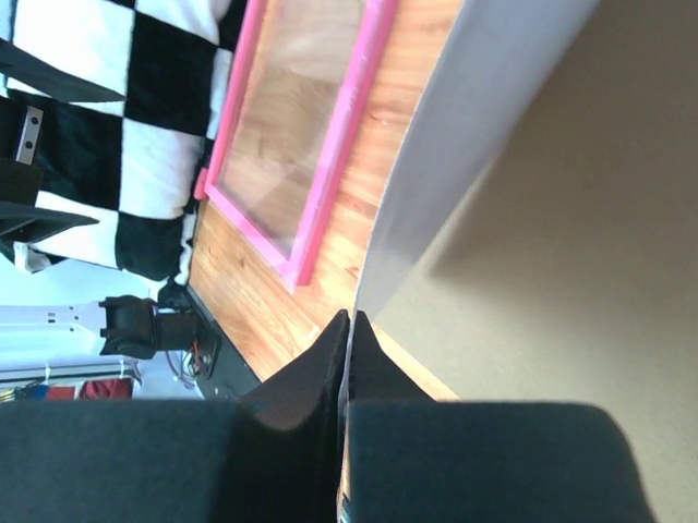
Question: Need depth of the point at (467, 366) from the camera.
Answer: About 35 centimetres from the camera.

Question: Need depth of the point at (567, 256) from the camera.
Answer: The camera is 29 centimetres from the point at (567, 256).

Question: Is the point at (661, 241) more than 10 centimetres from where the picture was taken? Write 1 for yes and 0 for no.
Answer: 1

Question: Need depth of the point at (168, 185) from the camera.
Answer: It's roughly 78 centimetres from the lens.

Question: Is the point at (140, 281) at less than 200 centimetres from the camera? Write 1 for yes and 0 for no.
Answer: 1

